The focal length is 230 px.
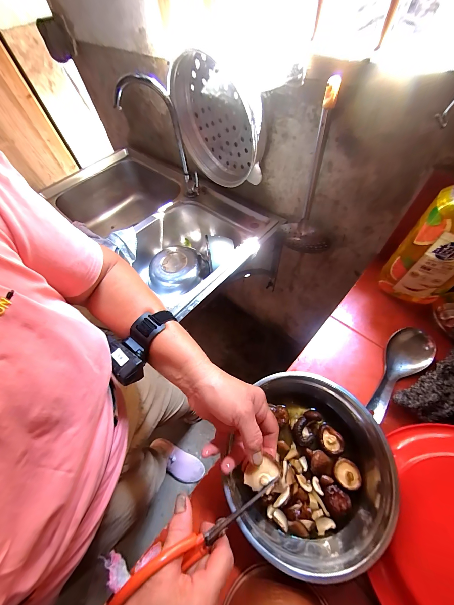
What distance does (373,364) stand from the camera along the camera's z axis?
41.9 centimetres

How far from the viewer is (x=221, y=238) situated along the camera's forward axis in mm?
708

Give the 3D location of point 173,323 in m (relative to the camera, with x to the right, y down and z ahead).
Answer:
(-0.075, 0.029, 0.326)

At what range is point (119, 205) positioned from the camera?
1.02 m

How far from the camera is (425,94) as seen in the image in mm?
360

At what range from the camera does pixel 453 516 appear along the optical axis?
0.28 meters

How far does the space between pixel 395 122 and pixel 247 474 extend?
1.965ft

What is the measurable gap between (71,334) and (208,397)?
0.16m

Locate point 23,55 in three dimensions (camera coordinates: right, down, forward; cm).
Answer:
(-101.7, -123.4, 116.0)

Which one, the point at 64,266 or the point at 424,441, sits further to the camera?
the point at 424,441

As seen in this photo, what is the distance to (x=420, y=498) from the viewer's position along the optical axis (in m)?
0.30

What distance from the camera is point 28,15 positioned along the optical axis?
3.402 feet

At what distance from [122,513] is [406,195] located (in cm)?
84.4

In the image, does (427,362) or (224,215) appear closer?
(427,362)

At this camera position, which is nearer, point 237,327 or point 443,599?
point 443,599

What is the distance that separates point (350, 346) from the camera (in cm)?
45.1

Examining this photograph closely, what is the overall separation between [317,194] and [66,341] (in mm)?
589

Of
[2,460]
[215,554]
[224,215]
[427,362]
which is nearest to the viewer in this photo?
[2,460]

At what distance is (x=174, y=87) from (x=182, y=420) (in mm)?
1164

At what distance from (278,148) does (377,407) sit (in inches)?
22.77

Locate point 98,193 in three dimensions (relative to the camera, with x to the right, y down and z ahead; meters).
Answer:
(-0.537, -0.455, 0.972)

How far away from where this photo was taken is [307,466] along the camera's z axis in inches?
13.30

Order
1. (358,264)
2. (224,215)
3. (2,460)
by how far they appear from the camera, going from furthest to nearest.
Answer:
1. (224,215)
2. (358,264)
3. (2,460)
